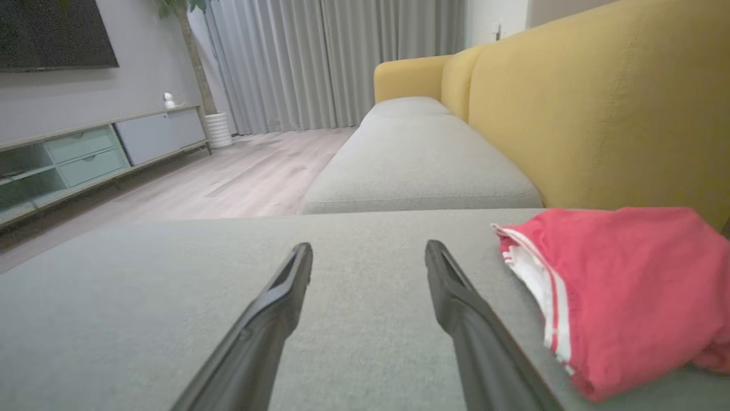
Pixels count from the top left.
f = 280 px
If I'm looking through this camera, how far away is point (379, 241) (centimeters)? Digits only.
36.4
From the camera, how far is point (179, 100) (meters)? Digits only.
2.818
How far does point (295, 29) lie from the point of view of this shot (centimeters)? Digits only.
318.4
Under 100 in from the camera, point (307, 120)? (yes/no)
no
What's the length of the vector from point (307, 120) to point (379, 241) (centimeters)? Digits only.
369.8
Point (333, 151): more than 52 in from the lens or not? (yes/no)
yes
